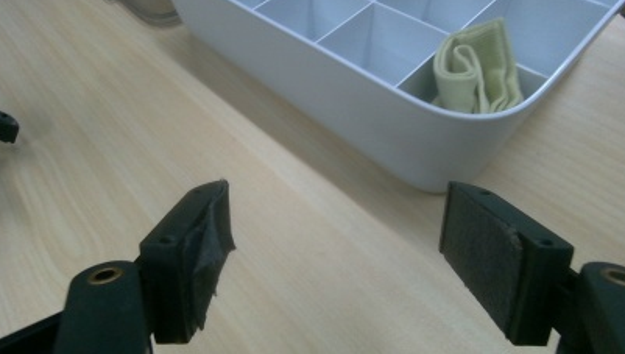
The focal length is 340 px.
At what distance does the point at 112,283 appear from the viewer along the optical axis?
0.061m

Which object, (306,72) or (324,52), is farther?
(306,72)

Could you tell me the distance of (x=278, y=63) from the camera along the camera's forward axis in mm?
220

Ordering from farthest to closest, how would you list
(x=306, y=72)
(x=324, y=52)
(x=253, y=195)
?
(x=253, y=195) > (x=306, y=72) > (x=324, y=52)

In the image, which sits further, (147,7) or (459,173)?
(147,7)

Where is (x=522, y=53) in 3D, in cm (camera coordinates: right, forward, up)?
(15.9, 25.8, 9.3)

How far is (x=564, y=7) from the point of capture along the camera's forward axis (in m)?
0.223

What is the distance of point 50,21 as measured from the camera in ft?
1.186

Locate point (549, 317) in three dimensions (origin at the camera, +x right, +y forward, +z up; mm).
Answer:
(48, 70, -29)

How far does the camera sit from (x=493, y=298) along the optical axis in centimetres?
7.8

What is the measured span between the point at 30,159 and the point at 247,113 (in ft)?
0.577

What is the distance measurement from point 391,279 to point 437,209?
52 mm

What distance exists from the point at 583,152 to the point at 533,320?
0.204 metres

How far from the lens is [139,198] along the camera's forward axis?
0.761 feet

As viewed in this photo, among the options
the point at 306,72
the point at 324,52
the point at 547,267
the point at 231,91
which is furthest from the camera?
the point at 231,91

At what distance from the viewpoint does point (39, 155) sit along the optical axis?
0.262 metres

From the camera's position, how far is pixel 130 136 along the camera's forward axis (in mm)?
264

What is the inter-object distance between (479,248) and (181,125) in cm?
23.9

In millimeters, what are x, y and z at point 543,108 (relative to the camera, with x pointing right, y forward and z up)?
(163, 243, 49)

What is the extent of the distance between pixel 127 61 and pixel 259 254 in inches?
9.42

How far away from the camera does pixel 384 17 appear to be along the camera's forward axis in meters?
0.233

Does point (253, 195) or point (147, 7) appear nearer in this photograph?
point (253, 195)

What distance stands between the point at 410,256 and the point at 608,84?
0.200 m
